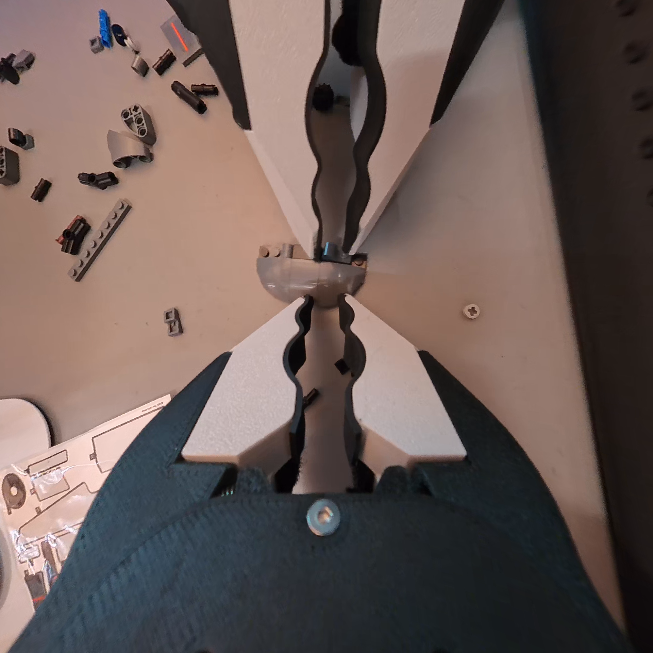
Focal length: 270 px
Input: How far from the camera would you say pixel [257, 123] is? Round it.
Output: About 0.09 m from the camera.
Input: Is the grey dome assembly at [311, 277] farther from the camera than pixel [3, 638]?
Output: No
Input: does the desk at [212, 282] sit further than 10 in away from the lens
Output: No
